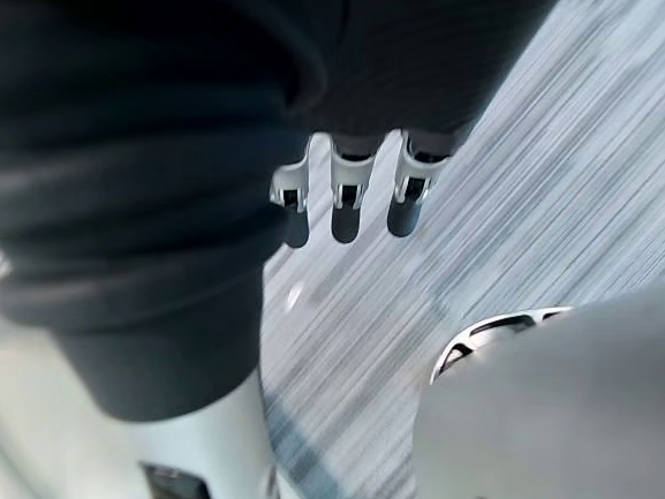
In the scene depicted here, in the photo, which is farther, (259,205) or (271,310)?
(271,310)

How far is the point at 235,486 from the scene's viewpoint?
0.067 metres

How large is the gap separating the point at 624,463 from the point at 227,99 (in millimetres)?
204

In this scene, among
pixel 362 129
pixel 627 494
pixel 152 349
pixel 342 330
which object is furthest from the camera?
pixel 342 330

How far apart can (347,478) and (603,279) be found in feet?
1.608

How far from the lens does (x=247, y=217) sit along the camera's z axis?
0.061 meters

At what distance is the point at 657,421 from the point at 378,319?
1.490 ft

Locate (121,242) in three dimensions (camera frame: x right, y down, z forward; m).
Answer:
(-0.032, -0.001, 0.052)

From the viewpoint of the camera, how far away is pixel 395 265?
605 mm

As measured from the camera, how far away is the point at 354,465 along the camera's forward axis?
1.800 ft

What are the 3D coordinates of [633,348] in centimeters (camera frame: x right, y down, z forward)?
(15.2, 5.0, 17.8)

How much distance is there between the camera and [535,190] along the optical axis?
1.846 feet

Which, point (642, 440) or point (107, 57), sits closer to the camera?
point (107, 57)

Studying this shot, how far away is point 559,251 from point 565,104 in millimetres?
241

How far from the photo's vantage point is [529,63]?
0.617 meters

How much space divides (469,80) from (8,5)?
74 mm

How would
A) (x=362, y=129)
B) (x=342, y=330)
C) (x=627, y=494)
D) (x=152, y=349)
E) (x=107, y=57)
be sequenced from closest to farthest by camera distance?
(x=107, y=57)
(x=152, y=349)
(x=362, y=129)
(x=627, y=494)
(x=342, y=330)

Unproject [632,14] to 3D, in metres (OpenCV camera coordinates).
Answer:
(0.478, -0.375, 0.580)

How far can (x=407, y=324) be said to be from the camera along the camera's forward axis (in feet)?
1.886

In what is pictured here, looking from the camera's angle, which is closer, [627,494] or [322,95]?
[322,95]

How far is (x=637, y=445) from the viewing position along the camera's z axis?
14.5cm

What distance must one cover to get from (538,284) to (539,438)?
39.6cm

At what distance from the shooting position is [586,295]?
1.672 feet
